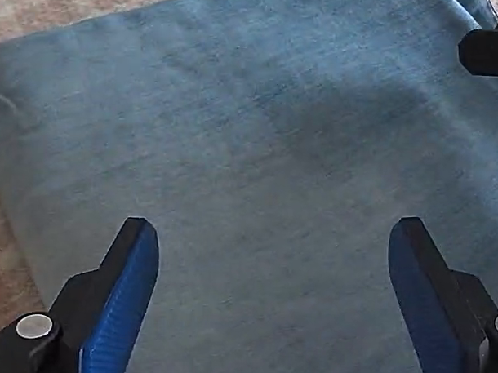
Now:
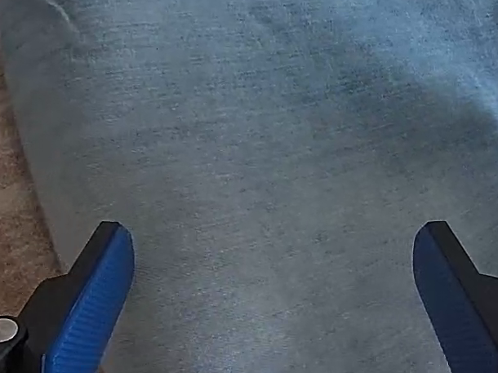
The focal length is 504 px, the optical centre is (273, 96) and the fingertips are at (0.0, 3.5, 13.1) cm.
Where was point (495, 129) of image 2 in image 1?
[422, 102]
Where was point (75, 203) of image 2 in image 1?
[40, 251]
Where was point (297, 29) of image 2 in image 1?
[206, 64]
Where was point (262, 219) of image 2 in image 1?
[186, 233]
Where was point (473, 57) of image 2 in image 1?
[394, 39]
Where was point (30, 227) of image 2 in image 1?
[24, 277]
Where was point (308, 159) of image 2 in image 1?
[226, 174]
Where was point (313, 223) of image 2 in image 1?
[237, 227]
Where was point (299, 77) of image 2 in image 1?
[212, 106]
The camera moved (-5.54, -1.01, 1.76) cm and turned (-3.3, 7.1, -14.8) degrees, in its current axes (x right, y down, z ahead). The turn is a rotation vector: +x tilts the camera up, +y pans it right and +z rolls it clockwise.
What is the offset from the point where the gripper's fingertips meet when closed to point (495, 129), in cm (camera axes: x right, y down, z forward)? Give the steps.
In image 1: (422, 102)
Lens distortion: too large to triangulate
Estimated depth ≈ 19.2 cm
Right of the camera ≈ 9.1 cm
Down from the camera ≈ 1.4 cm
From the fingertips = (right, down, depth) − fingertips = (9.1, 1.4, 19.2) − (0.0, 3.5, 13.1) = (9.1, -2.1, 6.1) cm
Would closing now pinch that exact spot? no
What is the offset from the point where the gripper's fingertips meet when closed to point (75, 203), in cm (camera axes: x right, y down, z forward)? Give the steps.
In image 1: (40, 251)
Lens distortion: too large to triangulate
Estimated depth ≈ 13.1 cm
Right of the camera ≈ -5.5 cm
Down from the camera ≈ 3.0 cm
From the fingertips = (right, down, depth) − fingertips = (-5.5, 3.0, 13.1) − (0.0, 3.5, 13.1) = (-5.5, -0.5, 0.0) cm
Would closing now pinch that exact spot? no
